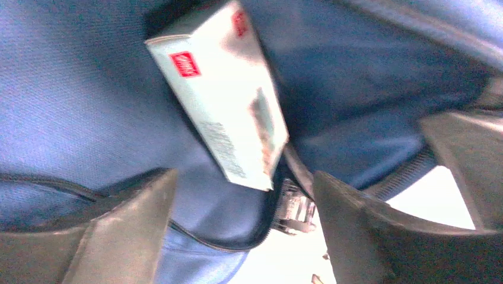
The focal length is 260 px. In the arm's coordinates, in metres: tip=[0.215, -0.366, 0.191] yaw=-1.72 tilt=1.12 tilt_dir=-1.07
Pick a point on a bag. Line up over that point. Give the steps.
Bag: at (378, 67)
Going straight down, the gripper lands at: (197, 163)
Gap right in the image ≈ 0.020 m
Gap up in the image ≈ 0.061 m
Image right, in the arm's axes = (cos(yaw), sin(yaw)) = (cos(-1.72), sin(-1.72)) = (-0.149, -0.989)
Image up, in the arm's axes = (-sin(yaw), cos(yaw)) = (0.989, -0.149)
Move = gap right · image right + gap up · image up = 0.020 · (-0.149, -0.989) + 0.061 · (0.989, -0.149) = (0.057, -0.029) m
Goal = tip + move = (0.215, -0.366) + (0.057, -0.029) = (0.272, -0.395) m
Length of the move = √(0.057² + (-0.029)²) = 0.064 m
Lined up before the move (within 0.02 m)? 0.064 ≥ 0.02, so no
